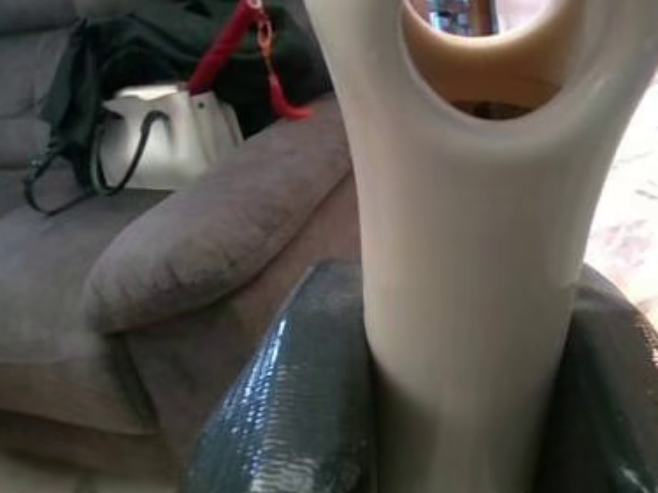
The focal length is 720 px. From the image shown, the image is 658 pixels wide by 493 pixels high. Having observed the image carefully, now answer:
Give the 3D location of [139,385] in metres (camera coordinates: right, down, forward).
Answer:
(-0.254, 0.187, 0.994)

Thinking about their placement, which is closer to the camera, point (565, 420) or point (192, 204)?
point (565, 420)

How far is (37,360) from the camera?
1034 millimetres

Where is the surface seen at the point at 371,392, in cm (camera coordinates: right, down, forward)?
(0.4, 1.4, 7.1)

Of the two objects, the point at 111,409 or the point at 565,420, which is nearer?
the point at 565,420

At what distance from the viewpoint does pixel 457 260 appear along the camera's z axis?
2.38 inches

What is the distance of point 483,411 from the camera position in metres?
0.07

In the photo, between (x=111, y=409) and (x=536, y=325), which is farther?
(x=111, y=409)

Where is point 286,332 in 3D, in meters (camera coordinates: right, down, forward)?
(-0.004, 0.009, 0.072)

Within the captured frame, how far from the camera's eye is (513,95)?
0.07 metres

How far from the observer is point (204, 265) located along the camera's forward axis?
0.84 m

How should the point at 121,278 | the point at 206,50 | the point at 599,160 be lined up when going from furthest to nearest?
the point at 206,50 > the point at 121,278 > the point at 599,160

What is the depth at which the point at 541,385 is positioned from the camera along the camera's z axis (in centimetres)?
7.0

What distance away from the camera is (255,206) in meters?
0.90

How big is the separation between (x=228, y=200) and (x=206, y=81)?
333 mm

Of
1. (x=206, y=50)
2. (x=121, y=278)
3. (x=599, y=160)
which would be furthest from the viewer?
(x=206, y=50)

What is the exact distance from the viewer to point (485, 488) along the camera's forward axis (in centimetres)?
7.8

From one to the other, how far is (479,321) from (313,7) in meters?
0.03

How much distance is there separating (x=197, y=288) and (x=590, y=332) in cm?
78.9

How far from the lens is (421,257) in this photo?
62mm

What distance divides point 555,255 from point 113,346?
95.4cm

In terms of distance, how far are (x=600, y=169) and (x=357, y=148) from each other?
0.02m

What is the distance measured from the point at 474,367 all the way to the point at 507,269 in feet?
0.04
